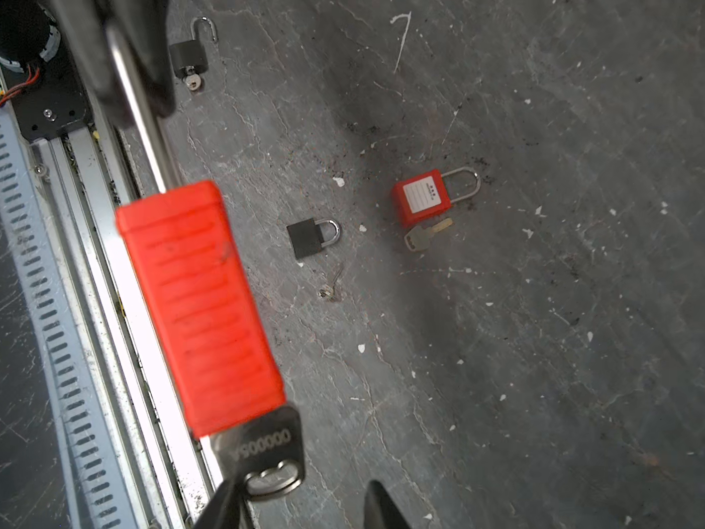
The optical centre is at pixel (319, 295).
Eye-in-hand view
Prompt: position of the black padlock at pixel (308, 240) wrt camera, x right, y down, z forward, units centimeters?
Response: 0.6, -5.6, 33.0

Prompt: Find x, y, z, in centimeters, such that the white label is at the fingertip point plus (x, y, z) along the camera axes x right, y down, z forward.
Response: 11.7, -14.6, 23.3

Prompt: The small key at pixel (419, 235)'s position minus the fingertip position, in camera axes x right, y down, z forward, units of centimeters: what is it?
Response: 11.9, -11.2, 24.7

